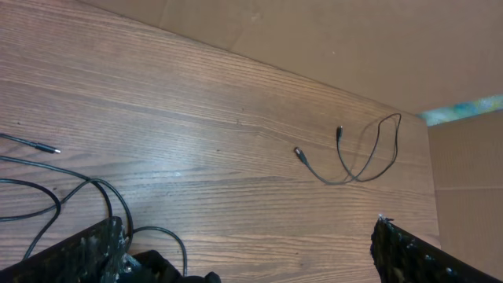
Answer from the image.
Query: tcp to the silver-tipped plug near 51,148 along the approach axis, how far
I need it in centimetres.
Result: 26.2cm.
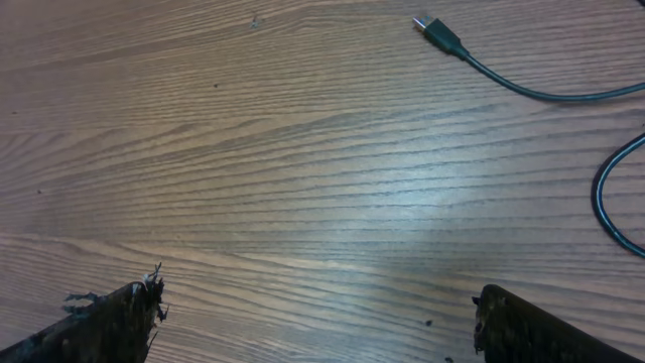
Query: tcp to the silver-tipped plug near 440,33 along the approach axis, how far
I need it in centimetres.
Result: 19.5cm.
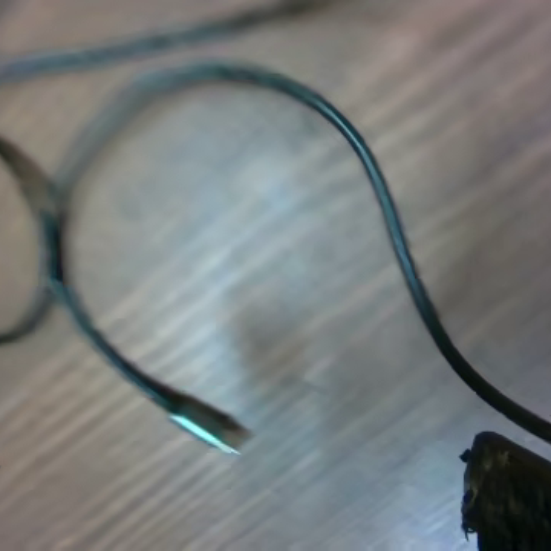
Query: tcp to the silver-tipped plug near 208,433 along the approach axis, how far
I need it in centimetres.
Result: 8.8cm.
